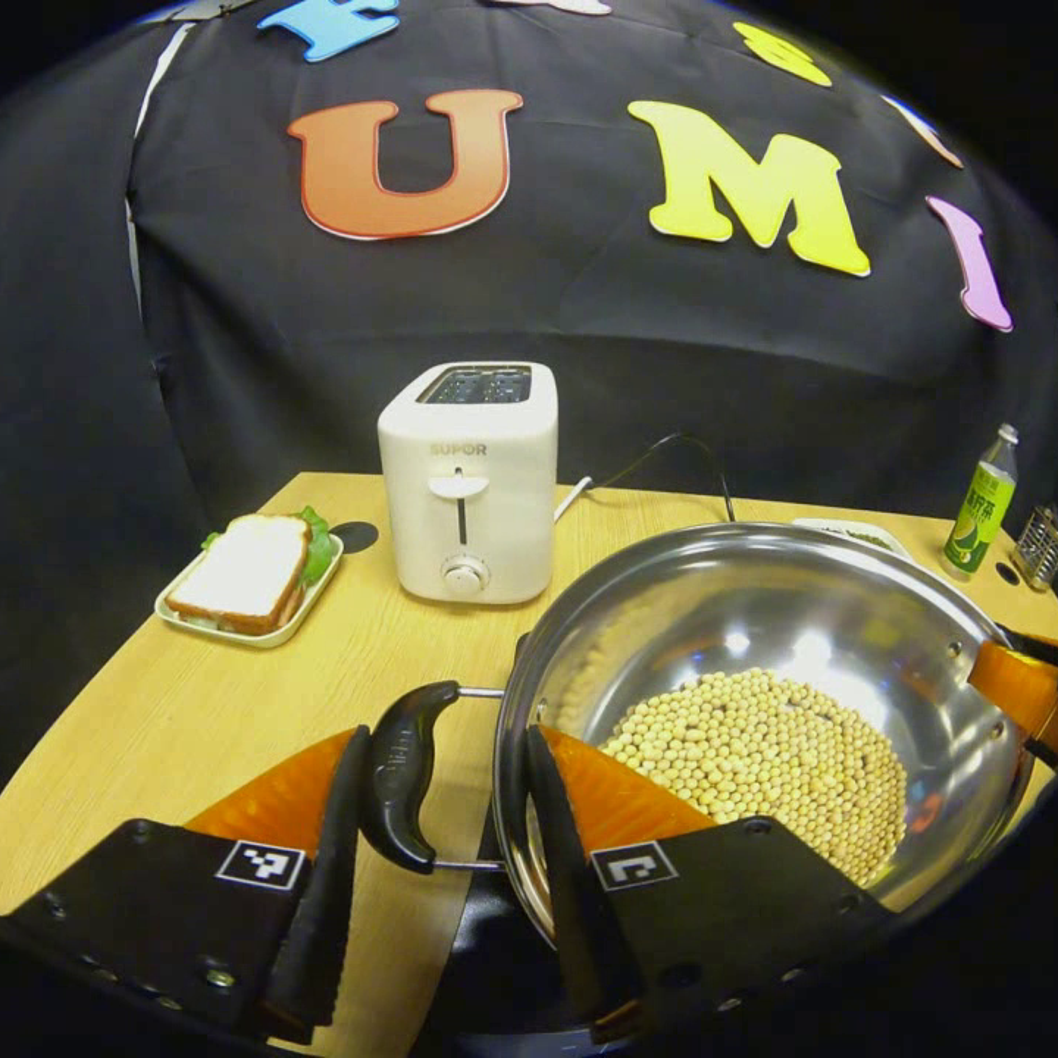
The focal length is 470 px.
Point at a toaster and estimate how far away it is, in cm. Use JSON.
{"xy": [469, 423], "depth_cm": 26.4}
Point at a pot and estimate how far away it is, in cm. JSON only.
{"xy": [731, 597], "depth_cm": 22.1}
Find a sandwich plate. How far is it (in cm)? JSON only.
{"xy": [279, 637], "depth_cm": 29.0}
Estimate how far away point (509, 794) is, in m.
0.11
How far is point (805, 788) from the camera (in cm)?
14.7
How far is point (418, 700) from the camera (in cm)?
14.1
